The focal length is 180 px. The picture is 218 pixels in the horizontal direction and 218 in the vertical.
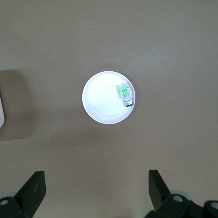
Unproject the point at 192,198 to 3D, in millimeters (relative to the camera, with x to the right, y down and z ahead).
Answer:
(323, 346, 670)

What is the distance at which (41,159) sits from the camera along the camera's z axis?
0.671 m

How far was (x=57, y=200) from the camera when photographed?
0.695m

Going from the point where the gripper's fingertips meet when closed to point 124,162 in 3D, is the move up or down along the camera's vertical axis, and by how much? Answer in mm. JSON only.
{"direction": "down", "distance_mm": 142}

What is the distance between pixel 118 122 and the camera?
0.624 m

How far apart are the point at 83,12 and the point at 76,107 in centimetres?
32.6

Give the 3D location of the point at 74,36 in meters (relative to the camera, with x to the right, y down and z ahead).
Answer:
(-0.119, -0.246, 0.599)

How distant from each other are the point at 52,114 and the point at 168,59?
45.3cm

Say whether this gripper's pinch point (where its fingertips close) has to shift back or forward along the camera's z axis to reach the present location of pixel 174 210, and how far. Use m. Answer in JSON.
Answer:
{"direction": "back", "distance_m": 0.071}

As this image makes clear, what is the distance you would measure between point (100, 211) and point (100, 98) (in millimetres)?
452

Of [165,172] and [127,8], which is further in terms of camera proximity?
[165,172]

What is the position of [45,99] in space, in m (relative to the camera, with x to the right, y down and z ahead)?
(-0.229, -0.034, 0.635)

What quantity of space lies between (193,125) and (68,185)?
52.1 centimetres

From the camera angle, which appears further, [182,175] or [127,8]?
[182,175]

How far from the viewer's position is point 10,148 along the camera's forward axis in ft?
2.196

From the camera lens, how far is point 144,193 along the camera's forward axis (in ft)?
2.214

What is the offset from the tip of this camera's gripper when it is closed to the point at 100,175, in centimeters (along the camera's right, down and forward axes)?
(-1.9, 19.3, 50.7)

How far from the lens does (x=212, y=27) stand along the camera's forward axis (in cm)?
57.7

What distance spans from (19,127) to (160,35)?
602mm

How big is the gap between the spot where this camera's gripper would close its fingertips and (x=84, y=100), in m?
0.468

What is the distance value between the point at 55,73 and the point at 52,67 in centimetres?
2.4

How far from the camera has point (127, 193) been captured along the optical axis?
2.224 feet

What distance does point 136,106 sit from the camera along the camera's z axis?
626 mm

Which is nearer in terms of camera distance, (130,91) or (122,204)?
(130,91)

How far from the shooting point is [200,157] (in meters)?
0.645
